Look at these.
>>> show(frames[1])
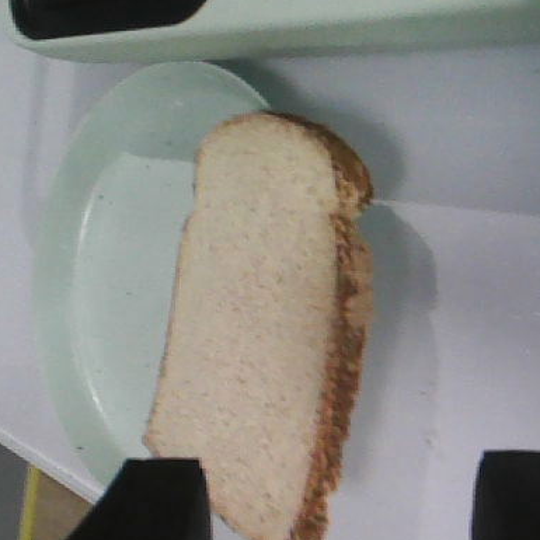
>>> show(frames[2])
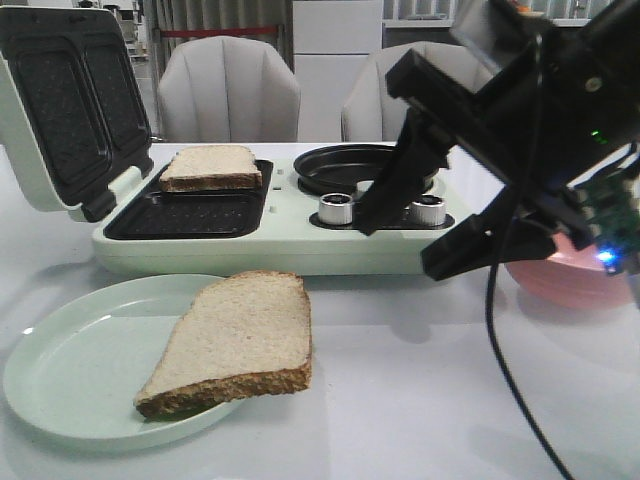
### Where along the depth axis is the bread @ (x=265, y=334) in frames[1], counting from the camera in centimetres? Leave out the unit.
23.1

